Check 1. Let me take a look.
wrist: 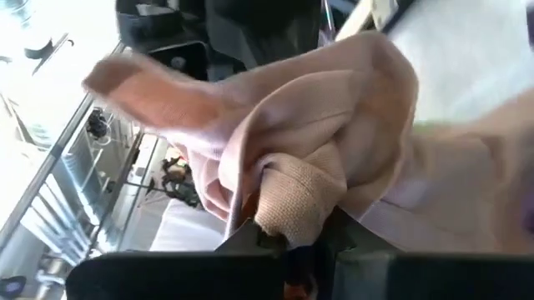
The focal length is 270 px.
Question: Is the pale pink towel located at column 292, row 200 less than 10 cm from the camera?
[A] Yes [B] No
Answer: [A]

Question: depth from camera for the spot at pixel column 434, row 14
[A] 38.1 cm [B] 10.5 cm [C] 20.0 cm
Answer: [A]

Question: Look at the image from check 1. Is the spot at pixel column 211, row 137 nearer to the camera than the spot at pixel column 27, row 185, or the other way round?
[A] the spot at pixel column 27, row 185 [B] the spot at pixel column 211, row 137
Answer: [B]

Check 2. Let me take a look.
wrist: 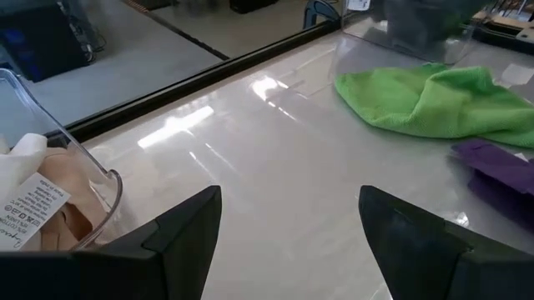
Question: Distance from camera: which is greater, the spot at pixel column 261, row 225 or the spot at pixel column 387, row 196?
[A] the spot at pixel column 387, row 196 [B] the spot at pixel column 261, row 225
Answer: [B]

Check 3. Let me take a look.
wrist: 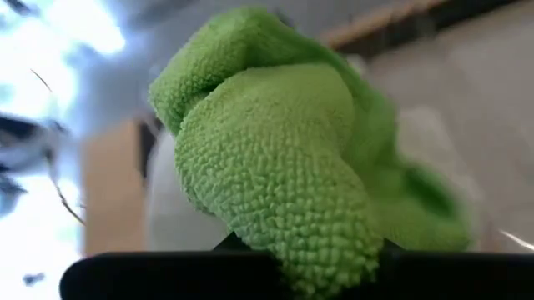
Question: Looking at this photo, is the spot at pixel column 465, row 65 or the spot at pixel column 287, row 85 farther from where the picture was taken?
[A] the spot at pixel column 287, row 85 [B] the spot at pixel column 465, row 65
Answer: [B]

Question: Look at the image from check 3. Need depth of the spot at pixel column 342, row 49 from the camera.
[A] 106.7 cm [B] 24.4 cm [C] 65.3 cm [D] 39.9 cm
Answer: [B]

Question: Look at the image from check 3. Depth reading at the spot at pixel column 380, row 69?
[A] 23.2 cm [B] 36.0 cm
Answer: [A]

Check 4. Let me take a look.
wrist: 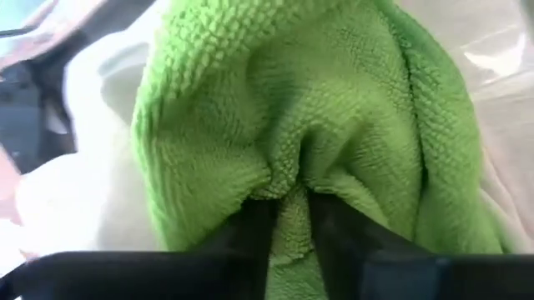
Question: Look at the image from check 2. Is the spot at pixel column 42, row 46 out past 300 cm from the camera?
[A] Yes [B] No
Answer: [B]

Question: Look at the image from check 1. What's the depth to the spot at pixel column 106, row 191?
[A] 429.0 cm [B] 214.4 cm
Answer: [A]

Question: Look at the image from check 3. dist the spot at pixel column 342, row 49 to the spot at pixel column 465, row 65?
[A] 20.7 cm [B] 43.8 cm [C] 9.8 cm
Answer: [C]

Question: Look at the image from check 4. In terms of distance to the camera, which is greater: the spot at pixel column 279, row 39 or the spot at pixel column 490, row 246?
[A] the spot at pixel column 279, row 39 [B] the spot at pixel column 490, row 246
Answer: [B]

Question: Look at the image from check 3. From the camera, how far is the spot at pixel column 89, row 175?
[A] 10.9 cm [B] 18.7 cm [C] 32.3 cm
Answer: [C]

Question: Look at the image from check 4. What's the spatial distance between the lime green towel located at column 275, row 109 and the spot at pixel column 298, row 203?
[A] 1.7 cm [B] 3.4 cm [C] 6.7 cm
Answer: [B]

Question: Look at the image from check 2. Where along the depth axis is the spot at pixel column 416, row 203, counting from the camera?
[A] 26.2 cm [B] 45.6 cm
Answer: [A]

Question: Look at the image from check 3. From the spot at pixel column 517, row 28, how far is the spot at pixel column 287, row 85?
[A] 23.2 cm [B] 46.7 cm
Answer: [A]

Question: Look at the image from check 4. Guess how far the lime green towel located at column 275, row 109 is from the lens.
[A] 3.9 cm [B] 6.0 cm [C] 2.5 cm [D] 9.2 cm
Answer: [D]

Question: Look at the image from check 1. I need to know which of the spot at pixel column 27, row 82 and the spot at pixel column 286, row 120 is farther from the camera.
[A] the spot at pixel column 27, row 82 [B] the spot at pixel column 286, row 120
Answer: [A]

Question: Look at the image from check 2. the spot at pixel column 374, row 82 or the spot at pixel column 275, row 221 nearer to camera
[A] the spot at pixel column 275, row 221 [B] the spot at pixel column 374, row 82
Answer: [A]

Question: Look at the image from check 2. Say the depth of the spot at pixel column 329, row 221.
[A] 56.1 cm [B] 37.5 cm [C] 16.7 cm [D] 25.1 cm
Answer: [D]

